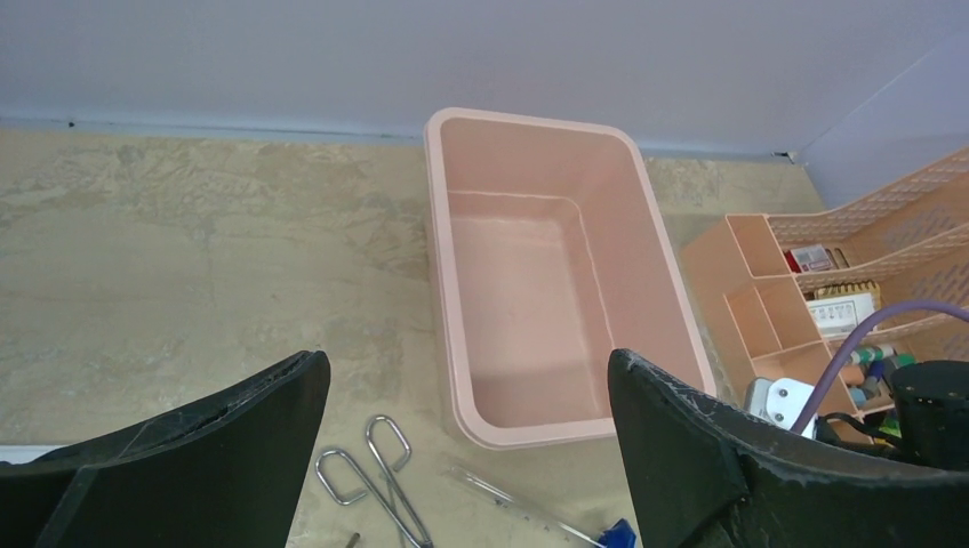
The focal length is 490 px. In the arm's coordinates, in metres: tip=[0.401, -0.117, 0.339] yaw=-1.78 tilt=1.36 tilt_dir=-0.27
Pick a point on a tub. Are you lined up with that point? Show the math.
Tub: pixel (557, 280)
Spot straight below the gripper: (372, 487)
Gap right in the image ≈ 0.179 m
Gap up in the image ≈ 0.225 m
Image right, in the arm's axes = (cos(yaw), sin(yaw)) = (cos(-1.78), sin(-1.78)) = (-0.208, -0.978)
Image up, in the arm's axes = (-sin(yaw), cos(yaw)) = (0.978, -0.208)
Move = gap right × image right + gap up × image up = 0.179 × (-0.208, -0.978) + 0.225 × (0.978, -0.208) = (0.183, -0.222) m
Target = tip + move = (0.401, -0.117) + (0.183, -0.222) = (0.584, -0.339) m
Length of the move = √(0.183² + (-0.222)²) = 0.288 m
Lined up (within 0.02 m)? 0.288 ≥ 0.02, so no
